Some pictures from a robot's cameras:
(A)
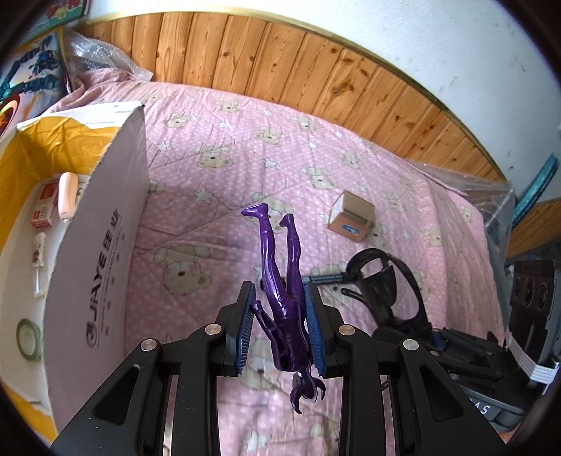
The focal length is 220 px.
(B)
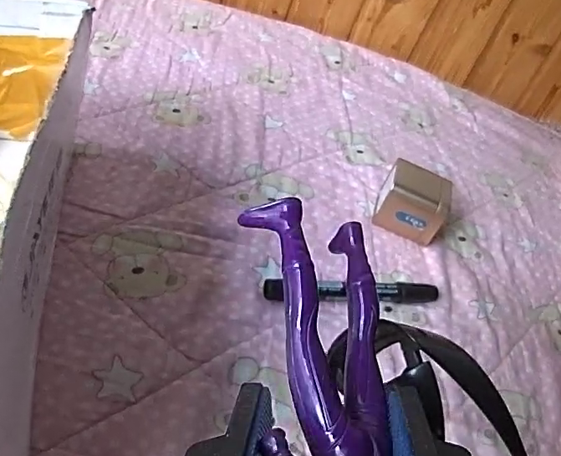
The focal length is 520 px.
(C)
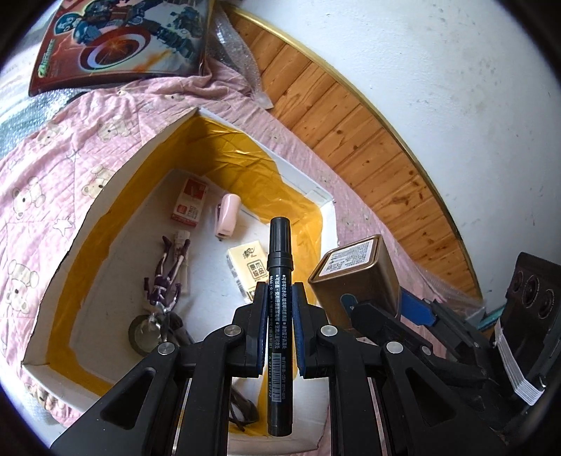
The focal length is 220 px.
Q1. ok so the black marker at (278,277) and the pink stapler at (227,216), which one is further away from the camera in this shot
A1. the pink stapler

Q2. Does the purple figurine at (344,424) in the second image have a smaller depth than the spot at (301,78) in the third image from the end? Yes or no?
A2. yes

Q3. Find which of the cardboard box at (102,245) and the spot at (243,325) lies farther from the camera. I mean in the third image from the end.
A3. the cardboard box at (102,245)

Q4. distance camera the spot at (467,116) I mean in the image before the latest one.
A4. ~65.5 cm

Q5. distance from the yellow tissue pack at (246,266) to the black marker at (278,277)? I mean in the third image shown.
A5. ~16.3 cm

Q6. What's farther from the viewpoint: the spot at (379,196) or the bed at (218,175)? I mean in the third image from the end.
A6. the spot at (379,196)

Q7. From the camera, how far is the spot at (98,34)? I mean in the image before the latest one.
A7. ~52.2 cm

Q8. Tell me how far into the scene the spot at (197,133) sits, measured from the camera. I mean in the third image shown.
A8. ~24.8 cm

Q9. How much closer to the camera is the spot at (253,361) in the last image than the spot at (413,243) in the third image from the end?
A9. 28.2 cm

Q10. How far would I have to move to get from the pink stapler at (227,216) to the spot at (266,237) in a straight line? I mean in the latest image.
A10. ~9.2 cm

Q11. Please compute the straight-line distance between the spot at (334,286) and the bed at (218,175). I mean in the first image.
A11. ~22.0 cm

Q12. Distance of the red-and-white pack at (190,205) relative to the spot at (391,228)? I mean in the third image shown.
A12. ~73.1 cm

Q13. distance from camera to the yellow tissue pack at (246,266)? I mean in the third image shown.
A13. ~27.4 cm

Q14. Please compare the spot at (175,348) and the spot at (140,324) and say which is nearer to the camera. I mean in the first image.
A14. the spot at (175,348)

